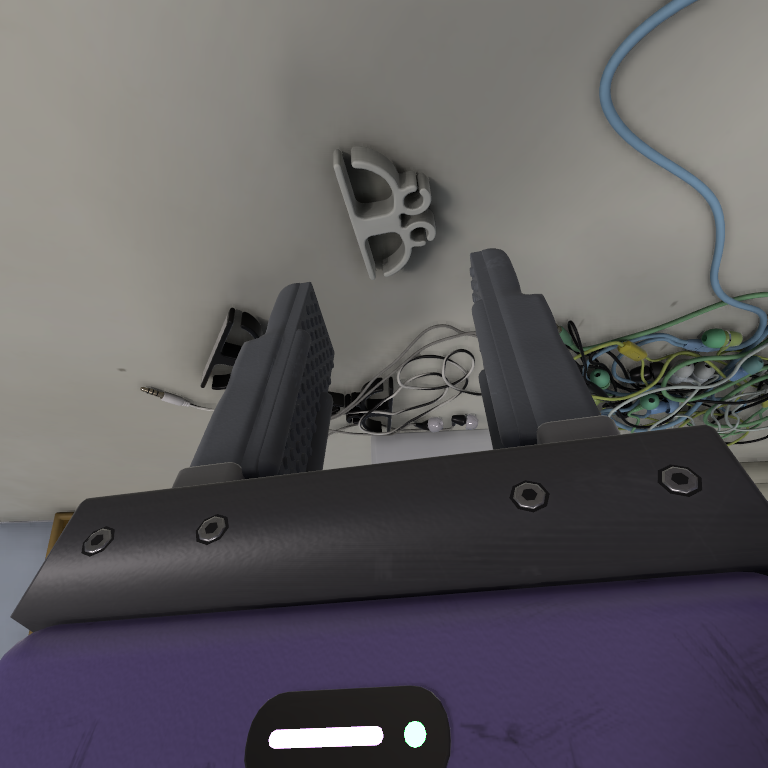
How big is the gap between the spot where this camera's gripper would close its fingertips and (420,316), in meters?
0.107

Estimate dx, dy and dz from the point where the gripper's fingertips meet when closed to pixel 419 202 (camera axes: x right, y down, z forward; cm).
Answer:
(1.0, -4.6, 3.3)

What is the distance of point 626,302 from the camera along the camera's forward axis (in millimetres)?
256

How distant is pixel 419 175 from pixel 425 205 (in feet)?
0.036

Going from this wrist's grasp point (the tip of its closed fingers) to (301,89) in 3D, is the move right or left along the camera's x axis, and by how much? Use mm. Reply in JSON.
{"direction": "left", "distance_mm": 31}

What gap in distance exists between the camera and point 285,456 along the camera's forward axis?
10.4 centimetres

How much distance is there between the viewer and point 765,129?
17.4 cm

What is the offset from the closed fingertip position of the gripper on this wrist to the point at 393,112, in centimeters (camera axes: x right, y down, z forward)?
(-0.1, -6.7, 1.0)

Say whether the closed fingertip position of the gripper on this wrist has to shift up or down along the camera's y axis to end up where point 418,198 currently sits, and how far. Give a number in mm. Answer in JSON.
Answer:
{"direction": "up", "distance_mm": 48}

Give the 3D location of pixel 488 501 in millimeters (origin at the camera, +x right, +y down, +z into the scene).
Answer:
(13, 15, 61)

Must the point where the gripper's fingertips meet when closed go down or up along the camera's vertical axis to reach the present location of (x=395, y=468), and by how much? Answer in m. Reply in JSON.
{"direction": "down", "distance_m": 0.037}

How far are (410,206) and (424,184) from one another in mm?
10

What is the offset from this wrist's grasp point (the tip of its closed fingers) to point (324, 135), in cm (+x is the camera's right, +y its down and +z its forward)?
(-2.5, -6.3, 1.6)

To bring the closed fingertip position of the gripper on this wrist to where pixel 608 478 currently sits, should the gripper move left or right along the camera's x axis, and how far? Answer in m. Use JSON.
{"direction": "right", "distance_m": 0.024}

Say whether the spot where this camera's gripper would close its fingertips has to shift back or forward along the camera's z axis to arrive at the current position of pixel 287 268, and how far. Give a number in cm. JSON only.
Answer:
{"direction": "forward", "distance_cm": 7.0}

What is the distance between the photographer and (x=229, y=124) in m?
0.163

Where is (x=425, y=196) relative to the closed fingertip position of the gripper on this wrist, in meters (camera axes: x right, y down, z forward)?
(0.011, -0.046, 0.028)

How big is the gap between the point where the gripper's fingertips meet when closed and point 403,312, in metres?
0.103

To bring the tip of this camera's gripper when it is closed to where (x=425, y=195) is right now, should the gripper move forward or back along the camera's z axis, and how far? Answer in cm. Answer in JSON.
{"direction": "forward", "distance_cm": 2.8}
